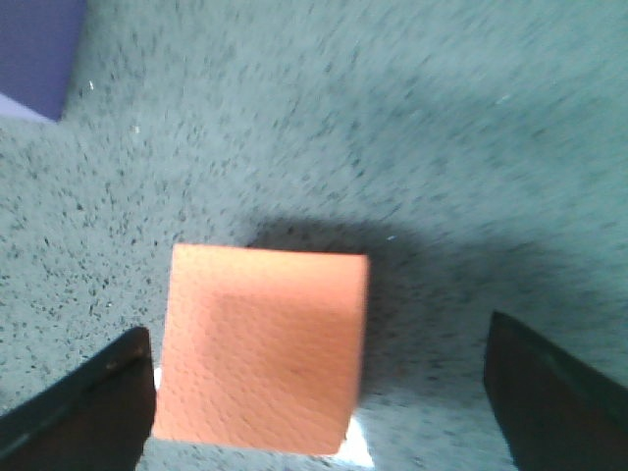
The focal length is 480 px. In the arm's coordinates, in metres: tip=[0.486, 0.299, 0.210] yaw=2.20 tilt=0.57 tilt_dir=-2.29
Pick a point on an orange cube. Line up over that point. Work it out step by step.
Orange cube: pixel (260, 347)
Going straight down, the gripper lands at: (335, 350)
Gap right in the image ≈ -0.022 m
Gap up in the image ≈ 0.001 m
Image right, in the arm's axes = (cos(yaw), sin(yaw)) = (cos(2.20), sin(2.20)) = (-0.589, 0.808)
Image up, in the arm's axes = (-sin(yaw), cos(yaw)) = (-0.808, -0.589)
Move = gap right · image right + gap up · image up = -0.022 · (-0.589, 0.808) + 0.001 · (-0.808, -0.589) = (0.012, -0.018) m
Goal = tip + move = (0.486, 0.299) + (0.012, -0.018) = (0.498, 0.281) m
Length of the move = √(0.012² + (-0.018)²) = 0.022 m
Lined up already (within 0.02 m)? 0.022 ≥ 0.02, so no
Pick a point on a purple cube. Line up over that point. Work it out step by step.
Purple cube: pixel (34, 55)
Going straight down, the gripper lands at: (335, 350)
Gap right in the image ≈ -0.123 m
Gap up in the image ≈ 0.118 m
Image right, in the arm's axes = (cos(yaw), sin(yaw)) = (cos(2.20), sin(2.20)) = (-0.589, 0.808)
Image up, in the arm's axes = (-sin(yaw), cos(yaw)) = (-0.808, -0.589)
Move = gap right · image right + gap up · image up = -0.123 · (-0.589, 0.808) + 0.118 · (-0.808, -0.589) = (-0.023, -0.169) m
Goal = tip + move = (0.486, 0.299) + (-0.023, -0.169) = (0.463, 0.130) m
Length of the move = √((-0.023)² + (-0.169)²) = 0.171 m
Lined up already (within 0.02 m)? 0.171 ≥ 0.02, so no
